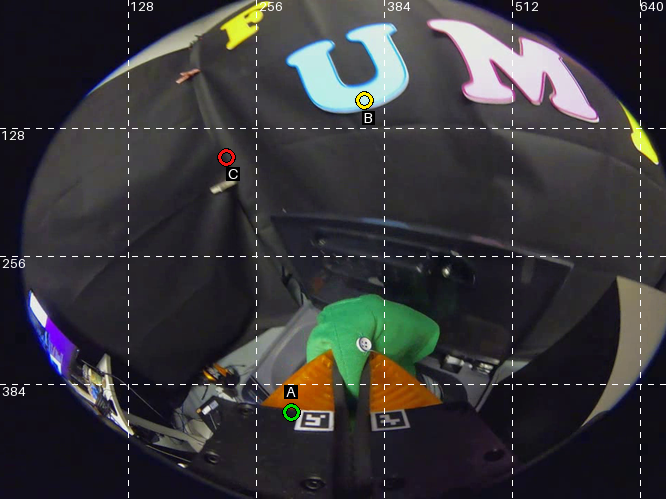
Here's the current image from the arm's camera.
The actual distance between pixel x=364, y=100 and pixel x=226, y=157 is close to 0.654 metres.
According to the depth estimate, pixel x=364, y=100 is 0.426 metres from the camera.
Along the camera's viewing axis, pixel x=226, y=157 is 0.817 metres out.
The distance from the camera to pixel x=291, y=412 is 0.064 metres.
